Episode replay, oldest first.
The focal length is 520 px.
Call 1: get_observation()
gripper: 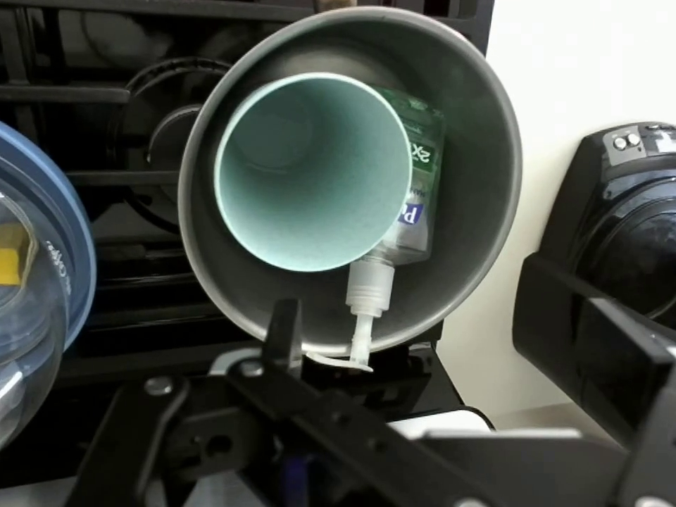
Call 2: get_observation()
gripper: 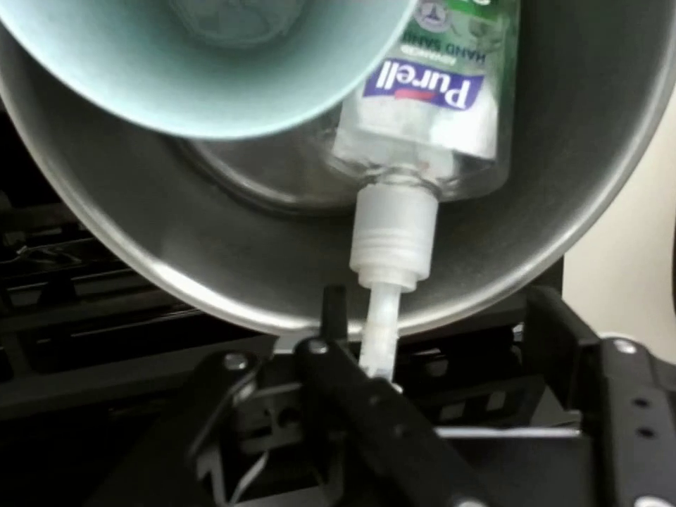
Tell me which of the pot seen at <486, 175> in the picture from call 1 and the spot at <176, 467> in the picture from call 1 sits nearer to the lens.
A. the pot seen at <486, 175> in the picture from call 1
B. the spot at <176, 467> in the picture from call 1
B
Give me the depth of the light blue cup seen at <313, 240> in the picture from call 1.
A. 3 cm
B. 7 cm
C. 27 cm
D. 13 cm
C
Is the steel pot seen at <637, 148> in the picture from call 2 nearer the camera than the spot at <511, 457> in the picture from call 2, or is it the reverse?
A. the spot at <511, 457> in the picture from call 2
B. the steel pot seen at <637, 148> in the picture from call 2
A
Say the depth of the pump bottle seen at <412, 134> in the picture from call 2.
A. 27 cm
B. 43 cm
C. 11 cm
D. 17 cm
D
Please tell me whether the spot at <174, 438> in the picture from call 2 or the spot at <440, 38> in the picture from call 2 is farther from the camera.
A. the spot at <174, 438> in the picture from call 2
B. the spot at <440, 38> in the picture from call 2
B
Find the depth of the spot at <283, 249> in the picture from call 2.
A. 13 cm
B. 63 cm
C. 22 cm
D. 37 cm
C
